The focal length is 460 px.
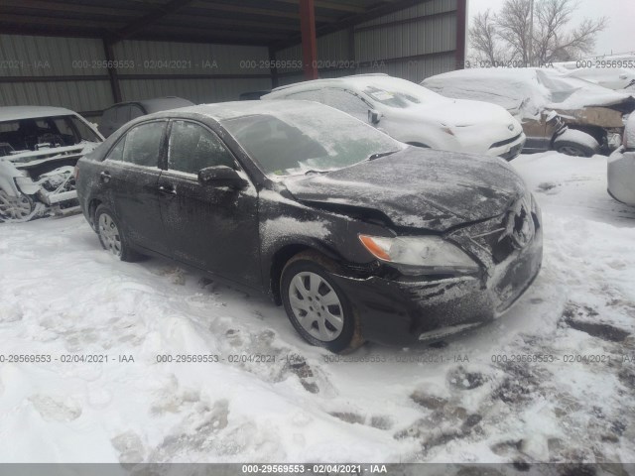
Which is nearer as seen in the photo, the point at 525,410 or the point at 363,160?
the point at 525,410

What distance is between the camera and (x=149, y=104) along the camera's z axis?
35.3 ft

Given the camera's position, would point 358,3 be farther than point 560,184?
Yes

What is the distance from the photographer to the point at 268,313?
3553 mm

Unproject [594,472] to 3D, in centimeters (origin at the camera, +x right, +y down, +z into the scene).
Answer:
(120, 102, 200)

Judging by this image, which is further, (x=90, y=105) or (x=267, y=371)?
(x=90, y=105)

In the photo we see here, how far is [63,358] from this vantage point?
2.87m

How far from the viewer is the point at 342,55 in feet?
53.8

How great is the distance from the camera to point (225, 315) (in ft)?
11.5

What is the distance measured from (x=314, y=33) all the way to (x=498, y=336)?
8.61 meters

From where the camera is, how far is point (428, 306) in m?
2.51

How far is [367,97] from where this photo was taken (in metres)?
6.67

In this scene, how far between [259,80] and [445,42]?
7.66 metres

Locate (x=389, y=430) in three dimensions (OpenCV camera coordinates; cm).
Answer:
(36, 98, 233)

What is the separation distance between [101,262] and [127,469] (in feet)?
9.20

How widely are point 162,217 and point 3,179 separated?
3.78 m

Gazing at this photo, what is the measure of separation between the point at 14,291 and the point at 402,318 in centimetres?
316

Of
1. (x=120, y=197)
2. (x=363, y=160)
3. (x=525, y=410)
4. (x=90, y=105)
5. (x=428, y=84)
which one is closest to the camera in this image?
(x=525, y=410)

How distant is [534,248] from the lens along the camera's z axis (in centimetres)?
305

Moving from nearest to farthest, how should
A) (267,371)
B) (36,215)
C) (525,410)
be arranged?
(525,410) → (267,371) → (36,215)

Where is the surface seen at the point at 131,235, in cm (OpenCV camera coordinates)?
(-177, -2, 437)

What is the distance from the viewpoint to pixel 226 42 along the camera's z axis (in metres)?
16.7

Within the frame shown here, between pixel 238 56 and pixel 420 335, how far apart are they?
17.0 metres
